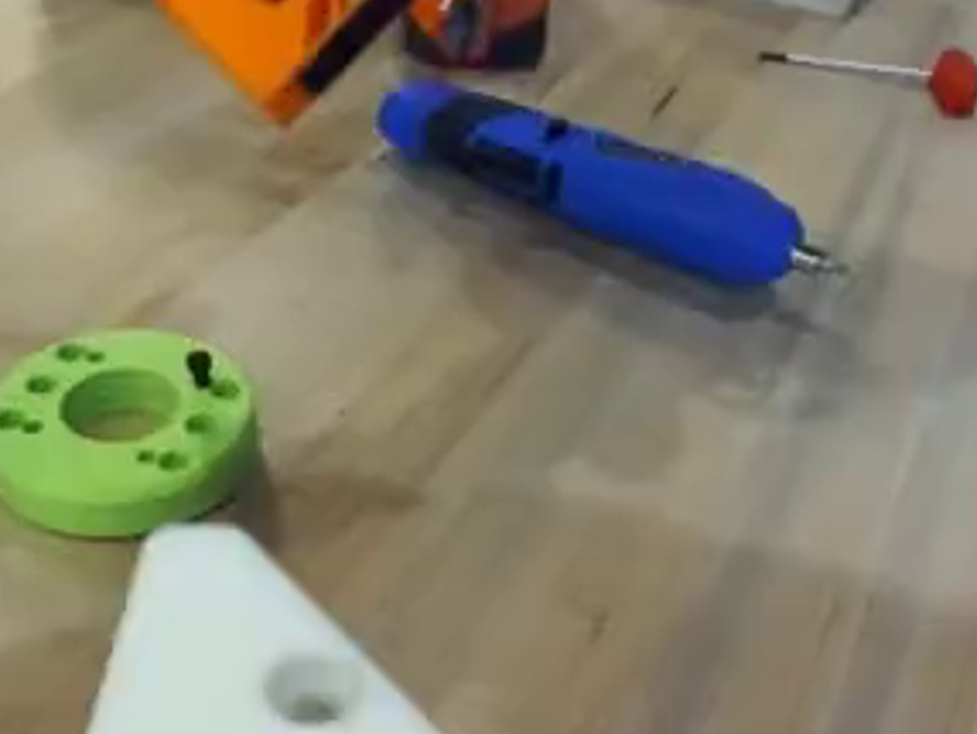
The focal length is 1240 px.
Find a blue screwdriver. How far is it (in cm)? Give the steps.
Pixel: (643, 196)
Edges: (385, 105), (838, 267)
Span in the image = √((838 - 385)² + (267 - 105)²) = 481 px
Physical span ≈ 22.1 cm
Distance = focal length × physical span / span in the image = 1240 × 22.1 / 481 = 57.0 cm
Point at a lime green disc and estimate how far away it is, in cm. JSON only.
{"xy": [121, 435], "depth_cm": 42.4}
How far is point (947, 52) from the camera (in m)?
0.714
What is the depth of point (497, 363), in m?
0.481
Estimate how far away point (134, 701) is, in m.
0.130
